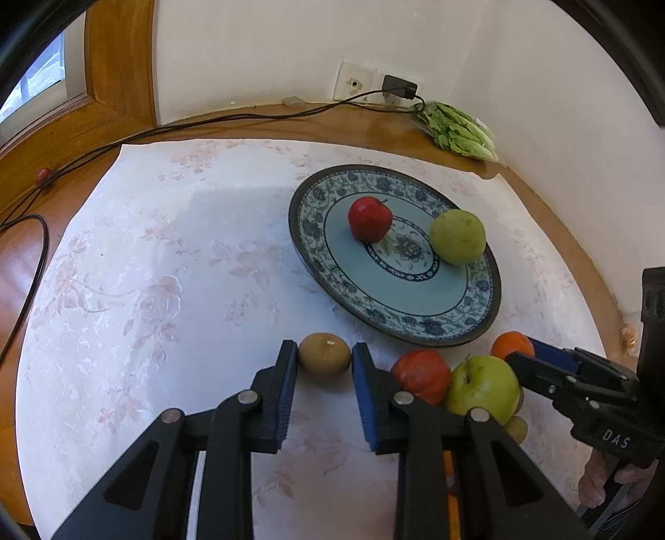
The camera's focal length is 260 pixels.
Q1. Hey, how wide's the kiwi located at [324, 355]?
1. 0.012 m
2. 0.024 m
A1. 2. 0.024 m

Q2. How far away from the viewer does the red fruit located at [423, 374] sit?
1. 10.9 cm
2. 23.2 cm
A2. 1. 10.9 cm

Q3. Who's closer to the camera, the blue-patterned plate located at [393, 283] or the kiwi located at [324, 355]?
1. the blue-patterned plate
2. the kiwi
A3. 2. the kiwi

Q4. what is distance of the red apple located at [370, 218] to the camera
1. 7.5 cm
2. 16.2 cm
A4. 2. 16.2 cm

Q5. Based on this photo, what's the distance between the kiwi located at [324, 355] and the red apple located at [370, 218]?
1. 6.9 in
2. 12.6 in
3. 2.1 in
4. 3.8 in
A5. 4. 3.8 in

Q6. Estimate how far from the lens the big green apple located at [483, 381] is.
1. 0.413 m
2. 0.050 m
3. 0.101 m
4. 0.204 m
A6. 3. 0.101 m

